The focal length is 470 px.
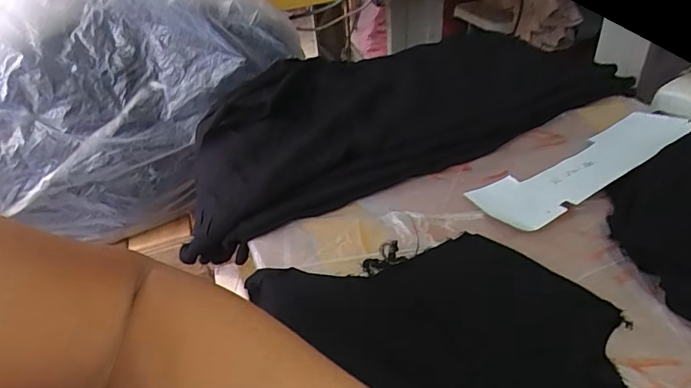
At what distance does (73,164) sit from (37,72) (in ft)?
0.411

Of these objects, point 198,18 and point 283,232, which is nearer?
point 283,232

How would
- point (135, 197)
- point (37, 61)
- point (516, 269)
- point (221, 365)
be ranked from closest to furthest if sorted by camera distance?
point (221, 365), point (516, 269), point (37, 61), point (135, 197)

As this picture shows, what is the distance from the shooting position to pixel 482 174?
1.607 feet

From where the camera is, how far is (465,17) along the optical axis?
127.7 centimetres

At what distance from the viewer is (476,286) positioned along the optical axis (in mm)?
379

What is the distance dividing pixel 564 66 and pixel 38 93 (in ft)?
2.263

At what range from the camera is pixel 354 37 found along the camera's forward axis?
1.520m

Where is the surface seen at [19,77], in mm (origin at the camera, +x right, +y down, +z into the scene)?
(-419, -150, 600)

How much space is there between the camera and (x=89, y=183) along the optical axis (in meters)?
0.658

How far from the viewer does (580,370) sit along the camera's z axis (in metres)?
0.315

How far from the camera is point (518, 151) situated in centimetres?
51.9

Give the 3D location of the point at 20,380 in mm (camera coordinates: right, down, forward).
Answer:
(-127, 73, 182)

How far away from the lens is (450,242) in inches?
16.25

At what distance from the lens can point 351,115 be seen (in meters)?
0.558

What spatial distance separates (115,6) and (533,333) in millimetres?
641

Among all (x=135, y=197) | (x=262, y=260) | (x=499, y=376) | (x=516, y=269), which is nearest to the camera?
(x=499, y=376)

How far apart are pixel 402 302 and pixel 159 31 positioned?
1.668ft

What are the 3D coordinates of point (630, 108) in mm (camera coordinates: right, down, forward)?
(325, -98, 530)

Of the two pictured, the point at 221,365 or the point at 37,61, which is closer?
the point at 221,365

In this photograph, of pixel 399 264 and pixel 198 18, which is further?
pixel 198 18

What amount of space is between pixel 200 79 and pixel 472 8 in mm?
952

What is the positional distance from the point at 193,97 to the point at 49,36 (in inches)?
7.77
